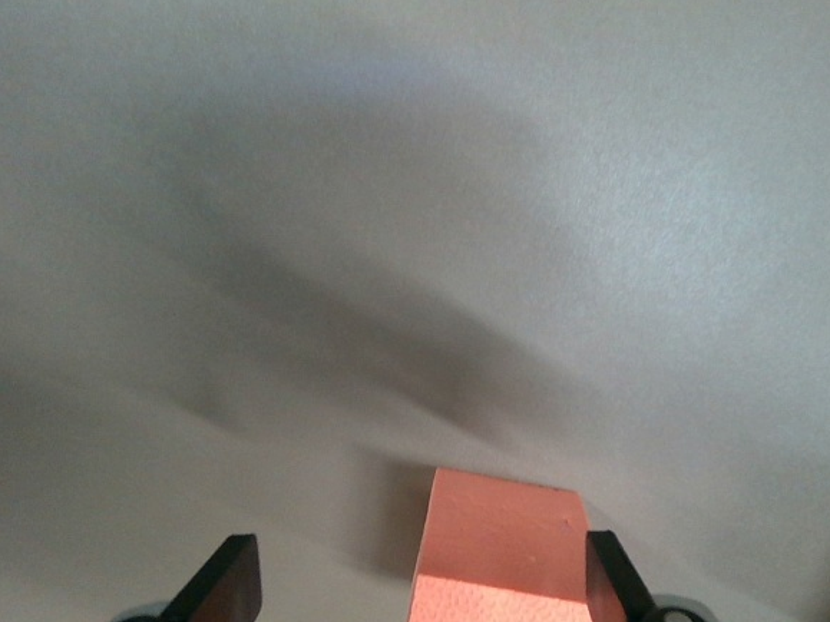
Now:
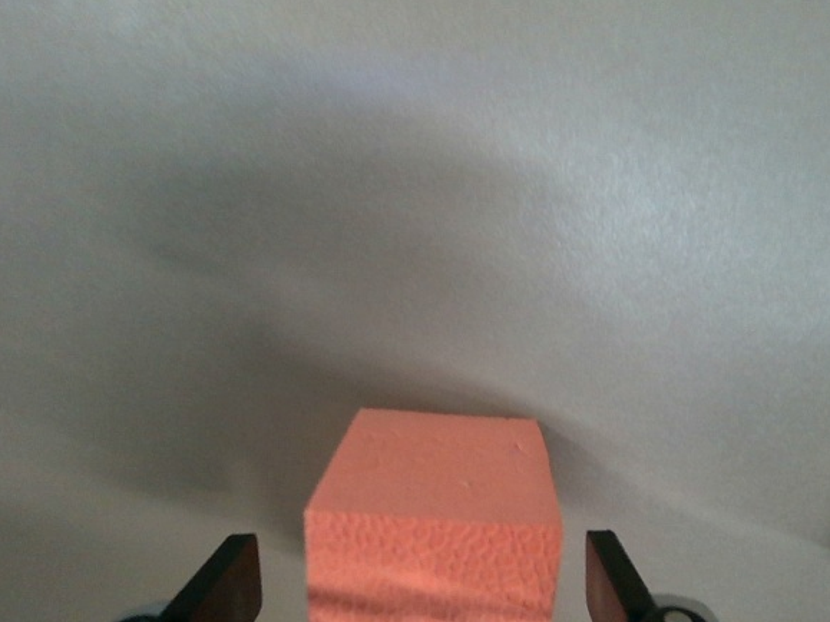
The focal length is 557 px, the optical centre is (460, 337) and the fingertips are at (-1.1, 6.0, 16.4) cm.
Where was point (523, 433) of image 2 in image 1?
[571, 508]
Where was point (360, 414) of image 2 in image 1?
[438, 474]
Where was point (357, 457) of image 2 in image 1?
[446, 523]
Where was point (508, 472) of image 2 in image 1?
[561, 548]
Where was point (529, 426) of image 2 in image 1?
[575, 501]
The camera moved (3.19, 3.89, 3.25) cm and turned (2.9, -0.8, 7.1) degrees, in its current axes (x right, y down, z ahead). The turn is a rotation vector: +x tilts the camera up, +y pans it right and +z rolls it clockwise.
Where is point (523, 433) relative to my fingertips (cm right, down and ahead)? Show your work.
Same point in image 1: (571, 508)
Lens distortion: small
Corrected for the turn = (571, 508) rotated by (-2.9, 0.8, -7.1) degrees = (603, 524)
Parallax in y = 524 - 433 = 91 px
Pixels from centre = 524 - 337 = 187 px
Depth = (focal length × move down - pixels from centre × move ahead) / parallax = (557 × 3.89 - 187 × 3.25) / 91 = (2166.73 - 607.75) / 91 = 1558.98 / 91 = 17.1 cm
Right of the camera = (x - centre x) × depth / focal length = (523 - 460) × 17.1 / 557 = 1.9 cm
Down from the camera = (y - centre y) × depth / focal length = (433 - 337) × 17.1 / 557 = 2.9 cm
From the fingertips = (right, down, depth) - fingertips = (1.9, 2.9, 17.1) - (-1.1, 6.0, 16.4) = (3.0, -3.1, 0.7) cm
Between the fingers? no
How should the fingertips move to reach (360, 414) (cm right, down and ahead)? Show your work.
Same point in image 1: (438, 474)
Lens distortion: small
Corrected for the turn = (438, 474) rotated by (-2.9, 0.8, -7.1) degrees = (465, 505)
Parallax in x = 465 - 360 = 105 px
Pixels from centre = 465 - 460 = 5 px
Depth = (focal length × move right - pixels from centre × move ahead) / parallax = (557 × 3.19 - 5 × 3.25) / 105 = (1776.83 - 16.25) / 105 = 1760.58 / 105 = 16.8 cm
Right of the camera = (x - centre x) × depth / focal length = (360 - 460) × 16.8 / 557 = -3.0 cm
Down from the camera = (y - centre y) × depth / focal length = (414 - 337) × 16.8 / 557 = 2.3 cm
From the fingertips = (right, down, depth) - fingertips = (-3.0, 2.3, 16.8) - (-1.1, 6.0, 16.4) = (-1.9, -3.7, 0.4) cm
Between the fingers? no
